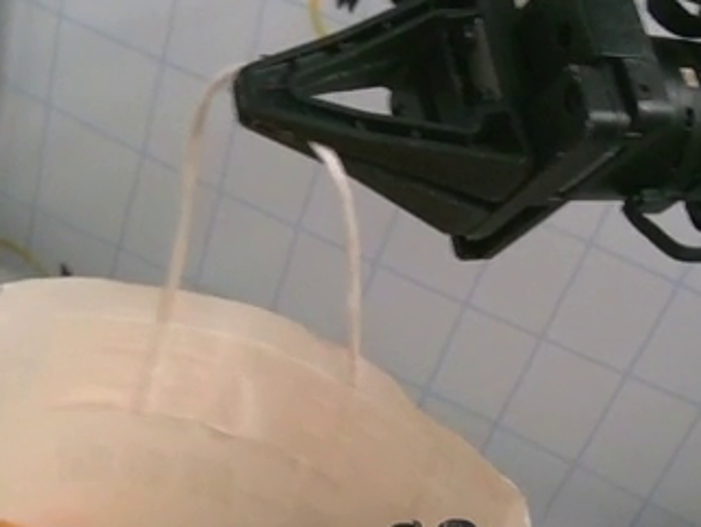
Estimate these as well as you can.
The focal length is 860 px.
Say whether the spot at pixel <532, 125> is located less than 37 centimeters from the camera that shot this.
Yes.
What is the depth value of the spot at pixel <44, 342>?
~29.4 centimeters.
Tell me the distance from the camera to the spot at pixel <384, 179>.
~24.6 centimeters.
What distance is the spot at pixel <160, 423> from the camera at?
~32.4 centimeters.
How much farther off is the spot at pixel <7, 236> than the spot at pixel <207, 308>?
~48.2 centimeters.
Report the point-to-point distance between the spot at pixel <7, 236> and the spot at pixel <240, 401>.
~54.4 centimeters.
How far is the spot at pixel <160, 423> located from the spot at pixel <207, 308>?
~5.1 centimeters.
